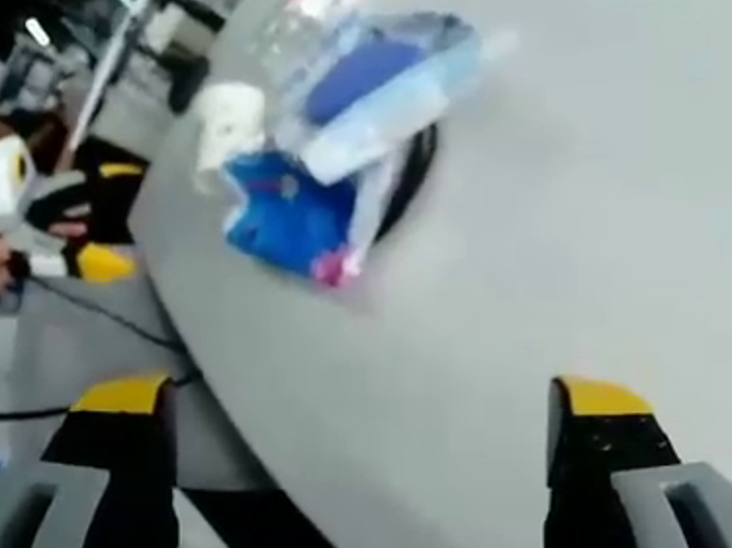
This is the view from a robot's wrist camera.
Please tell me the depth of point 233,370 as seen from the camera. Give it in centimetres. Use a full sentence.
The camera is separated from point 233,370 by 29.4 centimetres.

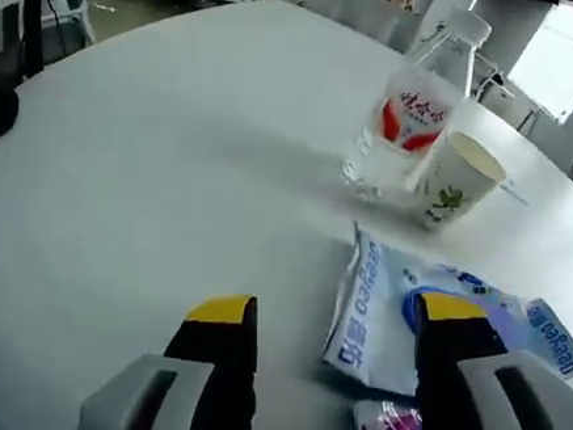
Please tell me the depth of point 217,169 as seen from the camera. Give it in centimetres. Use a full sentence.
The camera is separated from point 217,169 by 20.8 centimetres.

